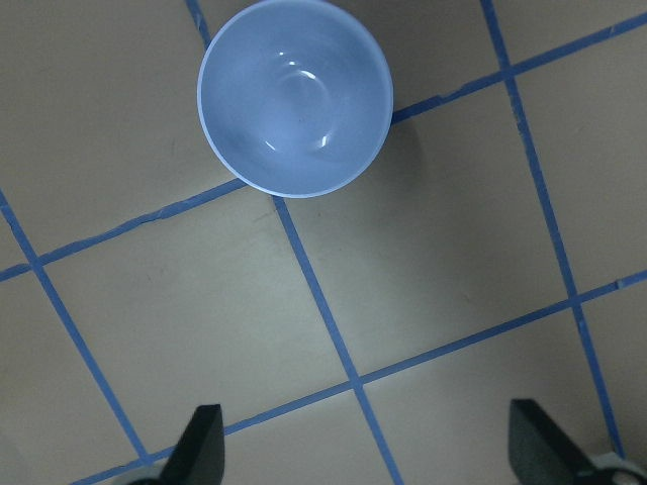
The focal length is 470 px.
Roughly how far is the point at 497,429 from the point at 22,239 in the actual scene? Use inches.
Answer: 20.5 in
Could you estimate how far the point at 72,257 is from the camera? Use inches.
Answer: 17.7 in
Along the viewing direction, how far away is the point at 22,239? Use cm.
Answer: 44.5 cm
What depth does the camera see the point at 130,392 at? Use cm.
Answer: 48.3 cm
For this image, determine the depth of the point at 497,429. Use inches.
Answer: 20.0 in
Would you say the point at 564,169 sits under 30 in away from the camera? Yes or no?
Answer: yes
